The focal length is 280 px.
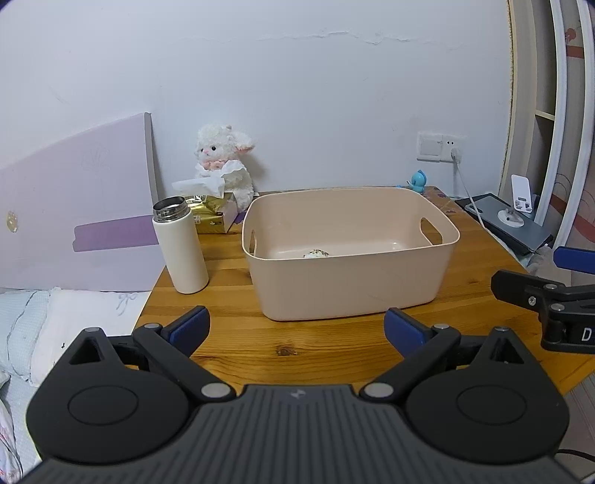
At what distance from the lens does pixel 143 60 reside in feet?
1.760

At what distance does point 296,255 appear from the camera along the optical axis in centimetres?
48.8

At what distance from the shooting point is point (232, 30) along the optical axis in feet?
1.745

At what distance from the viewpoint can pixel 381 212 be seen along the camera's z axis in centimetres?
48.0

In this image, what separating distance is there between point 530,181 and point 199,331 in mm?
1138

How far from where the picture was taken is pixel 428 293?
0.348m

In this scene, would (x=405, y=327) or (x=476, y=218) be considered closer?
(x=405, y=327)

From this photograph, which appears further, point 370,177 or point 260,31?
point 370,177

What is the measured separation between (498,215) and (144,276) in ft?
3.530

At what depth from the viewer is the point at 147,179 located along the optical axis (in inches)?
25.15

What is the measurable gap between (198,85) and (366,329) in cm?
67.5

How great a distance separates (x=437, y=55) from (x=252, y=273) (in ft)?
2.495

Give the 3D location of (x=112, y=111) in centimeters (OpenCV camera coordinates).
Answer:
(-53.4, -37.1, 59.6)

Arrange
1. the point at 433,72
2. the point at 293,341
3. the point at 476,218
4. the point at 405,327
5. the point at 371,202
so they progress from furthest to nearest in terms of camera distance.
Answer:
1. the point at 476,218
2. the point at 433,72
3. the point at 371,202
4. the point at 293,341
5. the point at 405,327

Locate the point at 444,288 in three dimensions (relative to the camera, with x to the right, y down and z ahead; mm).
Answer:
(232, 74, 399)

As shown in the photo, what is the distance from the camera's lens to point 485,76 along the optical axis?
0.603 meters

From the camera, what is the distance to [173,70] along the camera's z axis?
569 millimetres

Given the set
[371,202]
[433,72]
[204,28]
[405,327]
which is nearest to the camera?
[405,327]

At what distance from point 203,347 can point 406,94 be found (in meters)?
0.755

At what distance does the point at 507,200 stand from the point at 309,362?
3.130 ft

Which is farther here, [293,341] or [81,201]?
[81,201]

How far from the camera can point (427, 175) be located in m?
0.777

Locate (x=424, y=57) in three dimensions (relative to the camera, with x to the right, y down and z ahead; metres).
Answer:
(0.345, -0.511, 0.586)
